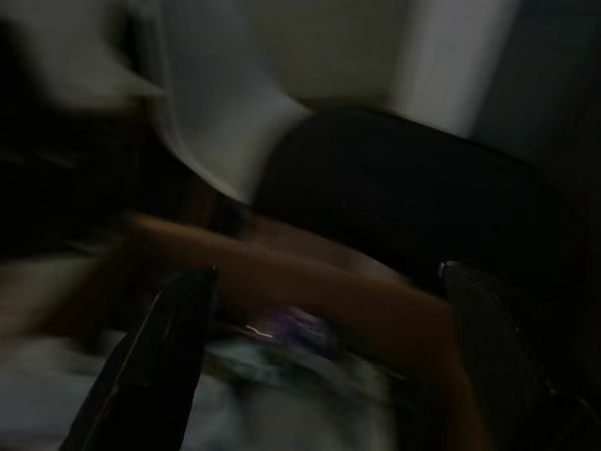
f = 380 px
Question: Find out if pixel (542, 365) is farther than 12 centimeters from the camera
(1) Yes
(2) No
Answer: 2

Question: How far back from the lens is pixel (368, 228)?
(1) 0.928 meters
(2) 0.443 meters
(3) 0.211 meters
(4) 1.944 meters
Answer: 2

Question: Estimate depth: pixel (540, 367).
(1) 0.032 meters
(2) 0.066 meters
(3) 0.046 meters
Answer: 2

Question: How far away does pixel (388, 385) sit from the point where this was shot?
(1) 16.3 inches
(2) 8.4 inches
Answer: 1

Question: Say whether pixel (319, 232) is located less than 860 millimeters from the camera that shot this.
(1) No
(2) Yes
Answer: 2

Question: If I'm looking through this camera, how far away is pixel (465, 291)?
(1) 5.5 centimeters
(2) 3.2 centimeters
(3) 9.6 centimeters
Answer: 3

